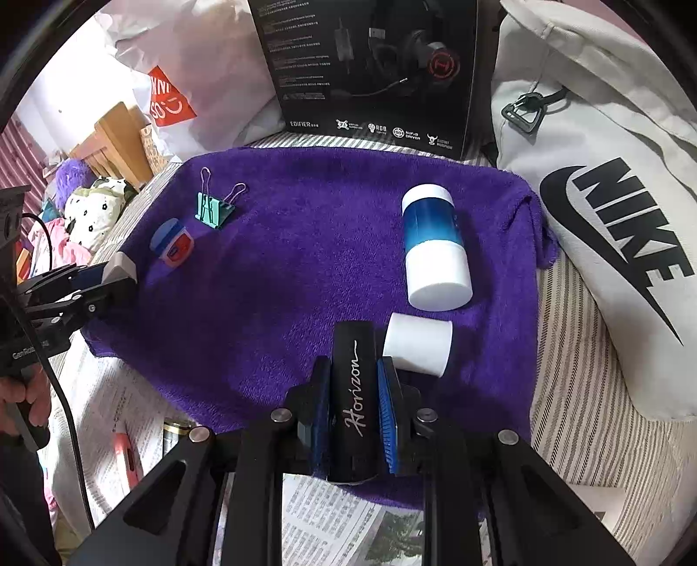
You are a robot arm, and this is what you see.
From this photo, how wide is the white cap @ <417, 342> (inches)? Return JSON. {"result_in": 1.2}
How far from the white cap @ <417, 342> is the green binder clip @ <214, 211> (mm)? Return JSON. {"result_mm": 199}
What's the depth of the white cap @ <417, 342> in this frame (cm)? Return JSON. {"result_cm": 12.3}
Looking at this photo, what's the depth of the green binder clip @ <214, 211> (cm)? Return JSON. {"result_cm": 20.5}
